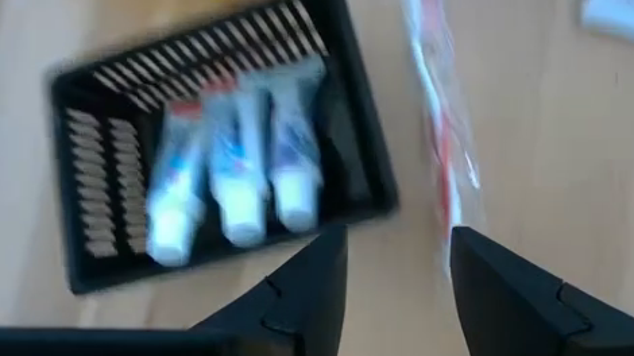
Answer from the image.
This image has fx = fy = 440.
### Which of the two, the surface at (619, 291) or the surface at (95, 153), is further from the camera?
The surface at (95, 153).

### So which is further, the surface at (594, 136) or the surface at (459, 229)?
The surface at (594, 136).

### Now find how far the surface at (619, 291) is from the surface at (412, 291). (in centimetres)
9.7 centimetres.

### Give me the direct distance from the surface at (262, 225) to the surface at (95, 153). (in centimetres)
10.7 centimetres.

